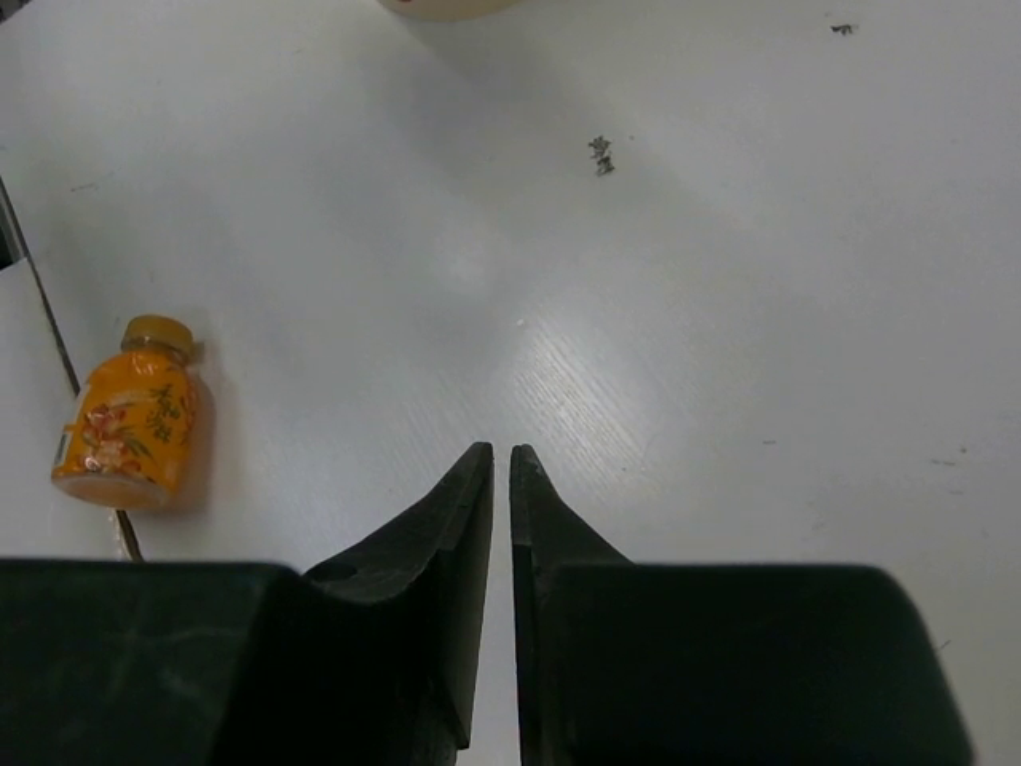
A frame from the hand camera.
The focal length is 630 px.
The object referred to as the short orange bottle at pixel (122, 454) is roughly 122 mm long.
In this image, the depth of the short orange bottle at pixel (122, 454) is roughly 345 mm.
